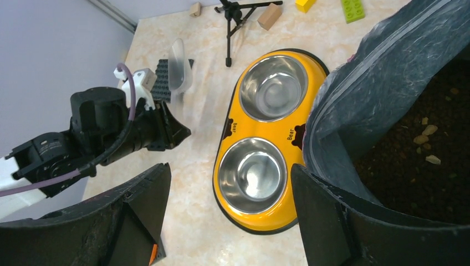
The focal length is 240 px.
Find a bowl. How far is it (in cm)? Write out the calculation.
Pixel: (251, 168)
Edges: (252, 137), (252, 213)
Size in pixels = 213 - 137 = 76 px
True size ≈ 13.8 cm
Distance = focal length * true size / size in pixels = 240 * 13.8 / 76 = 43.6 cm
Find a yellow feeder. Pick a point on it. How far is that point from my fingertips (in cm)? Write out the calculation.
Where the fingertips would meet: pixel (228, 167), depth ≈ 14.9 cm
Yellow feeder: pixel (281, 80), depth ≈ 49.6 cm
Forward = object depth - fingertip depth = 49.6 - 14.9 = 34.7 cm
Right of the fingertips ≈ 9.9 cm
Down from the fingertips ≈ -13.3 cm
Total distance = sqrt(forward^2 + right^2 + down^2) = sqrt(34.7^2 + 9.9^2 + (-13.3)^2) = 38.5 cm
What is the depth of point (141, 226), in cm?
10.2
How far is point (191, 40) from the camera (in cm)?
67.2
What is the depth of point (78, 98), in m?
0.33
